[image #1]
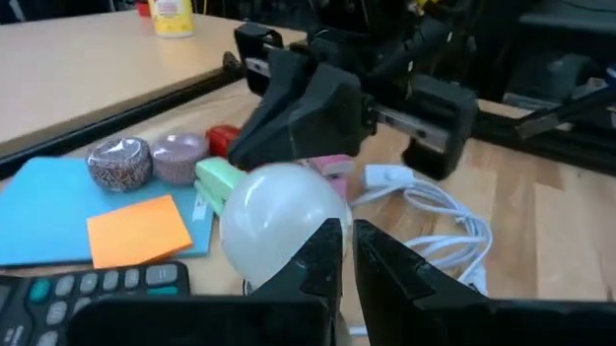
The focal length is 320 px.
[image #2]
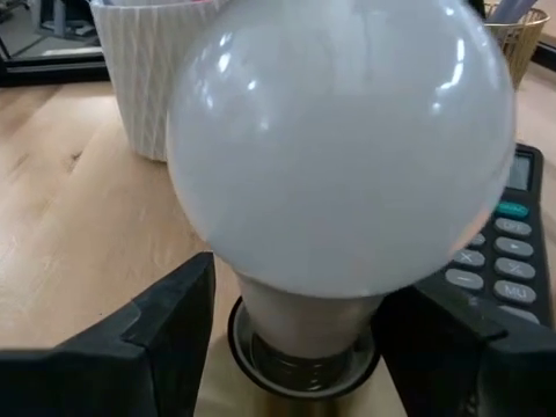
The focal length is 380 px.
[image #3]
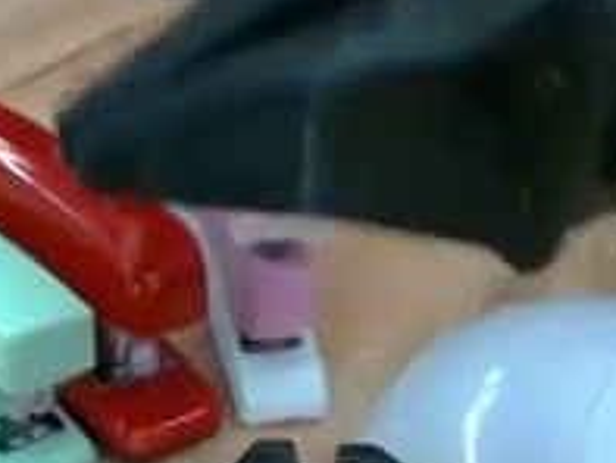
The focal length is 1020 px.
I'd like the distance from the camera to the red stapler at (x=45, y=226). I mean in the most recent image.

About 283 mm

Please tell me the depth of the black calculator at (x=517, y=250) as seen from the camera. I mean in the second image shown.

About 190 mm

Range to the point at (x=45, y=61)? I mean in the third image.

About 500 mm

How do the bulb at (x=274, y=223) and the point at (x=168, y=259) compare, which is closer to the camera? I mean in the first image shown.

The bulb at (x=274, y=223)

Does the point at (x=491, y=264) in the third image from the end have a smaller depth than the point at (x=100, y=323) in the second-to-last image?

No

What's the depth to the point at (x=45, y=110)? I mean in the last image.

About 455 mm

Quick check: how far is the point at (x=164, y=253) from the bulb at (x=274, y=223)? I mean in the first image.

About 179 mm

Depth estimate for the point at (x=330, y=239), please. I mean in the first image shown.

About 87 mm

